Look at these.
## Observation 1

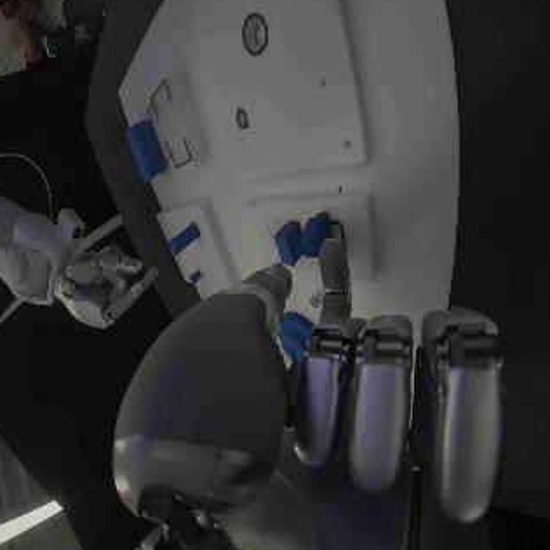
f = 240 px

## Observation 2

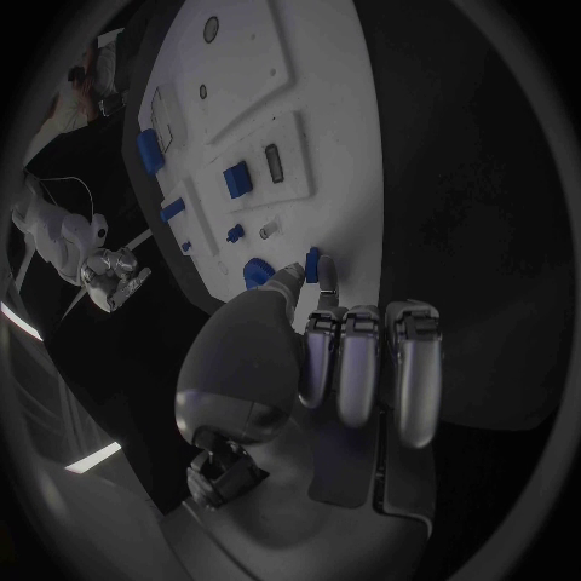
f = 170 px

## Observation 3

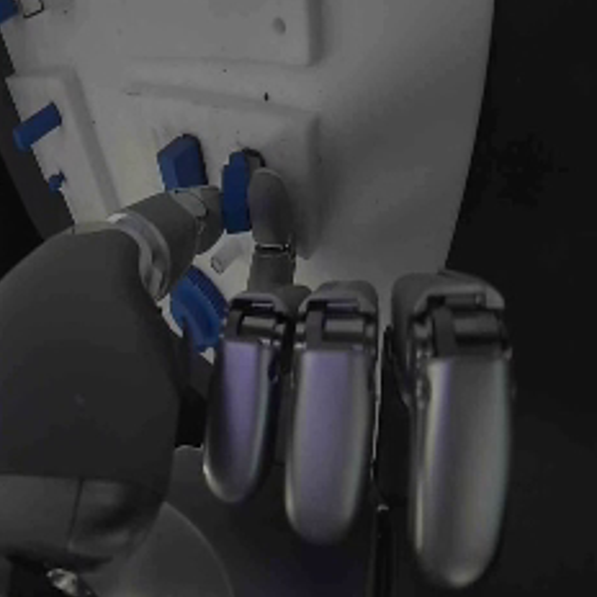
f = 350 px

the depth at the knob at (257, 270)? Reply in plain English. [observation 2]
Measured from the camera, the knob at (257, 270) is 20 centimeters away.
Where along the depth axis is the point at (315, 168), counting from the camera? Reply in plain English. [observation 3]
The depth of the point at (315, 168) is 12 centimeters.
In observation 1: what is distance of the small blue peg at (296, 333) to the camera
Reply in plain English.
Along the camera's viewing axis, the small blue peg at (296, 333) is 24 centimeters out.
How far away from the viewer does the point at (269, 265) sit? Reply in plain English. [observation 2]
From the lens, the point at (269, 265) is about 20 centimeters away.
